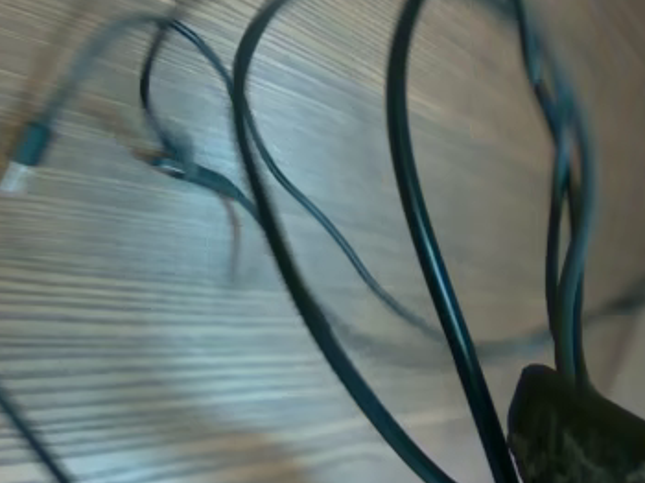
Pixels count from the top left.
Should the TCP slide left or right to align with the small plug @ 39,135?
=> left
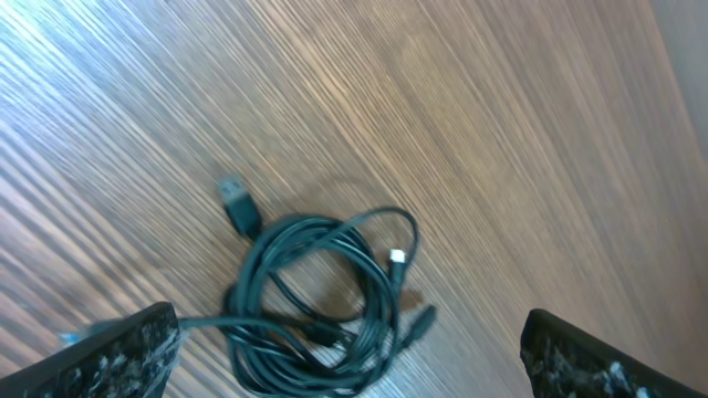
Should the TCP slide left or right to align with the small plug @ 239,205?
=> left
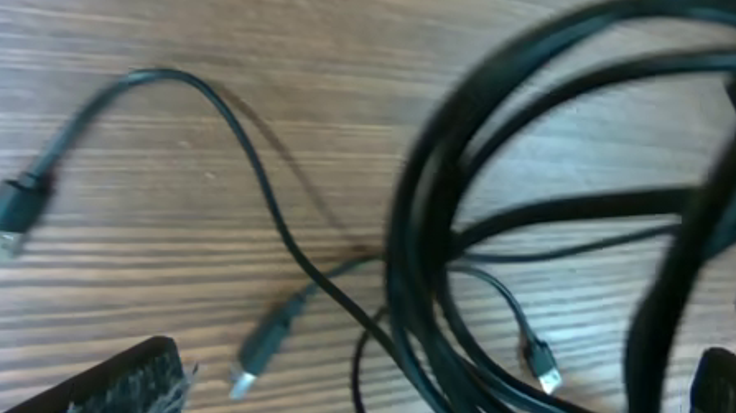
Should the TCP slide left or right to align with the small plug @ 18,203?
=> left
